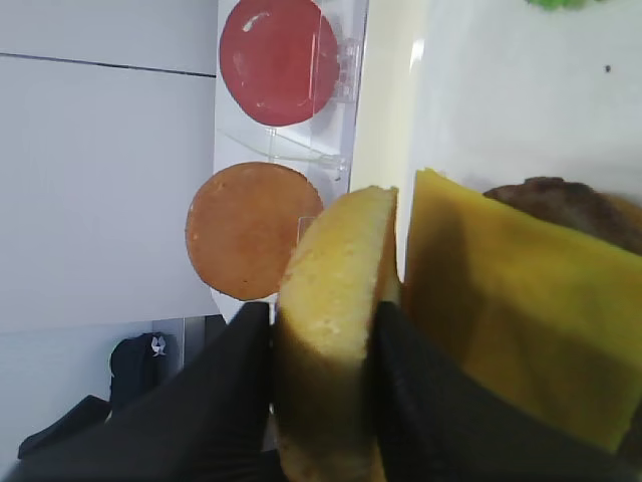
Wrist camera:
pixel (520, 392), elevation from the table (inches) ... 1.5
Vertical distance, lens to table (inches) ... 5.7
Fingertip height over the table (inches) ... 3.8
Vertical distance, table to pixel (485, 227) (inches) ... 1.6
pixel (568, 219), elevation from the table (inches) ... 1.4
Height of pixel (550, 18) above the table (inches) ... 0.0
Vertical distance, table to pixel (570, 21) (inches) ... 0.0
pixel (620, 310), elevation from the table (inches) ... 1.5
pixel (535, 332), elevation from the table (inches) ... 1.5
